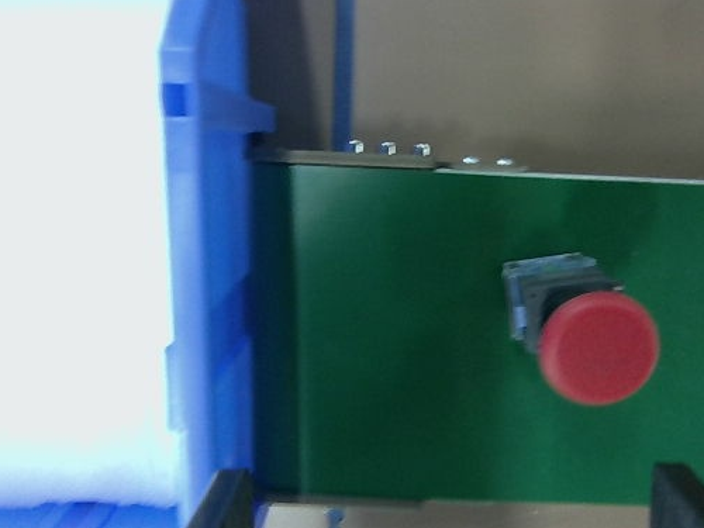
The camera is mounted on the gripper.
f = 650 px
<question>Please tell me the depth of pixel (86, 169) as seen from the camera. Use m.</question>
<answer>The camera is 0.316 m from pixel (86, 169).</answer>
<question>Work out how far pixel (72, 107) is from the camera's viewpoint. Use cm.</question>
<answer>It's roughly 31.1 cm from the lens.</answer>
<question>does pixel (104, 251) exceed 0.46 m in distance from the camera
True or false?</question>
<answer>False</answer>
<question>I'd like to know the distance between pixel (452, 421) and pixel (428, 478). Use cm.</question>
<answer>That's roughly 2.8 cm.</answer>
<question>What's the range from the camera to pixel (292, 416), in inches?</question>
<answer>The camera is 11.5 in from pixel (292, 416).</answer>
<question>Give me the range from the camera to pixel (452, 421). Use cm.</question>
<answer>Pixel (452, 421) sits about 28.9 cm away.</answer>
